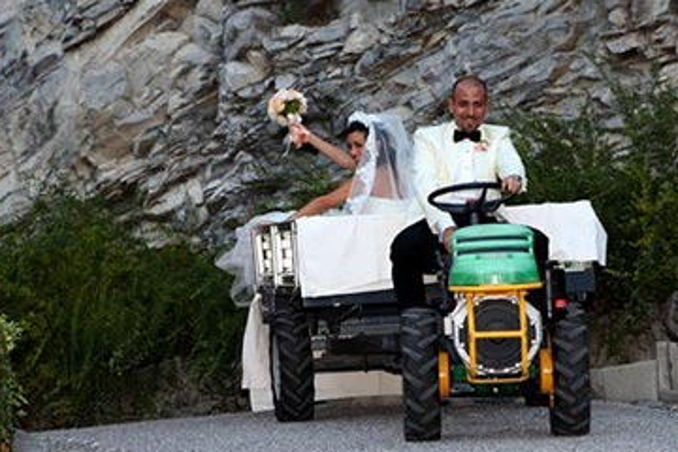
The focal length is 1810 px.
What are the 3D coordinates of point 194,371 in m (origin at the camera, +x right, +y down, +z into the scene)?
(-1.26, 1.28, 15.96)

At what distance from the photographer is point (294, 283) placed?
1184 centimetres

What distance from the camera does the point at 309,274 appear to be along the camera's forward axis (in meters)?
11.2

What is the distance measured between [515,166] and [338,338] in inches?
67.5

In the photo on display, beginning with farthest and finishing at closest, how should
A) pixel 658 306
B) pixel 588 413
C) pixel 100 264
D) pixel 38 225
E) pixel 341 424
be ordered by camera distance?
pixel 38 225
pixel 100 264
pixel 658 306
pixel 341 424
pixel 588 413

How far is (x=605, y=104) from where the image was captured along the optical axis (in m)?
19.0

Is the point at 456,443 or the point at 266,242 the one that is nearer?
the point at 456,443

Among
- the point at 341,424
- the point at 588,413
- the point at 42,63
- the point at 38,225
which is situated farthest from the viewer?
the point at 42,63

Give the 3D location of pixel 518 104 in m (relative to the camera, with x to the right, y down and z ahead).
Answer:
(1.96, -1.32, 19.60)

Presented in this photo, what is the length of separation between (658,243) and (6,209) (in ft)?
37.7

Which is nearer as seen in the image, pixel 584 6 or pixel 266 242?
pixel 266 242

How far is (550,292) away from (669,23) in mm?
9791

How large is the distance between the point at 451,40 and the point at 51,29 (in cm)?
581

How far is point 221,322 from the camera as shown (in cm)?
1577

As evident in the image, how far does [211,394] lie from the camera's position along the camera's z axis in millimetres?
16343

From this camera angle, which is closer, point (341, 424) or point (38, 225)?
point (341, 424)

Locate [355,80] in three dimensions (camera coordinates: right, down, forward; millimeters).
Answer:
(187, -1704, 21076)

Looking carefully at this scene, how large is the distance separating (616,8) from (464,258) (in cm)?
1049

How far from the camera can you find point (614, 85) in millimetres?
16911

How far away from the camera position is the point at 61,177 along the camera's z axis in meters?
22.3

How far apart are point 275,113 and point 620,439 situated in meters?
5.01

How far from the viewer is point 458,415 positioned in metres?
11.8

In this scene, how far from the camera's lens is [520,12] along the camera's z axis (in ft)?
65.9
